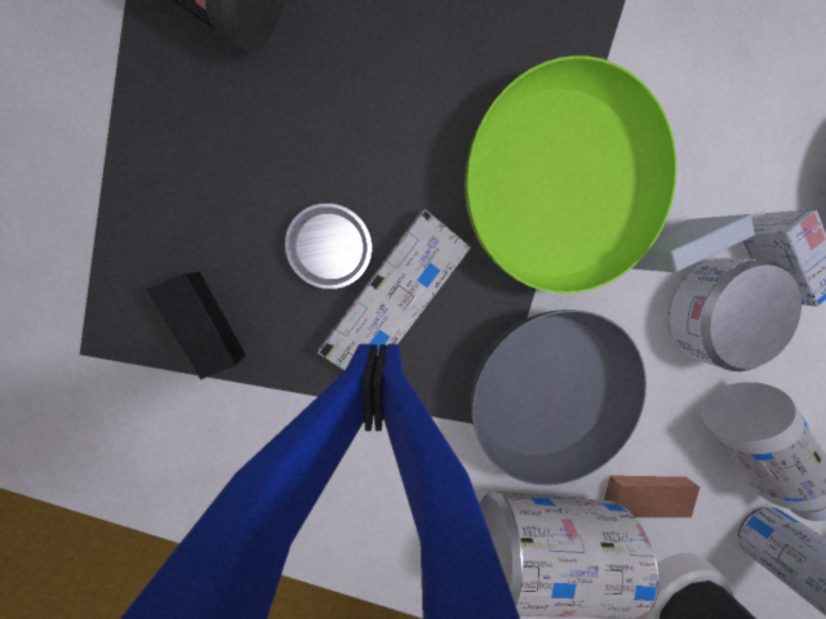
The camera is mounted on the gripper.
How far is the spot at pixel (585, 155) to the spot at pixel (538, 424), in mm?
203 mm
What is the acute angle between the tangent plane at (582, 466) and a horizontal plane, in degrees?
77°
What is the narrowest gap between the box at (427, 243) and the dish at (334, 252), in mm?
7 mm
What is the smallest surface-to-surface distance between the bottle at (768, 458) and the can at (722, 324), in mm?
24 mm
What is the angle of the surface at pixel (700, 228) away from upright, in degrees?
1°
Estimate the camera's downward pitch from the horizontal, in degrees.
77°
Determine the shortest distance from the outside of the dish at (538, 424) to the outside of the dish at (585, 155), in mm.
12 mm
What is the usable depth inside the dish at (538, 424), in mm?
24 mm
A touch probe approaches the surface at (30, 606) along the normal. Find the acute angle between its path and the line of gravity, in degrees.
90°
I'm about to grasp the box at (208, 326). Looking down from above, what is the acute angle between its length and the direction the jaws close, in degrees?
67°
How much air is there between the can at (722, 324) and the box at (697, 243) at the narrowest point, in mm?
22 mm
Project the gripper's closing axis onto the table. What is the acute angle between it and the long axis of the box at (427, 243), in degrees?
53°
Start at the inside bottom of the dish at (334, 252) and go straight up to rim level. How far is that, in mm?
7 mm
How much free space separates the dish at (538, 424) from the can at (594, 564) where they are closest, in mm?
11 mm
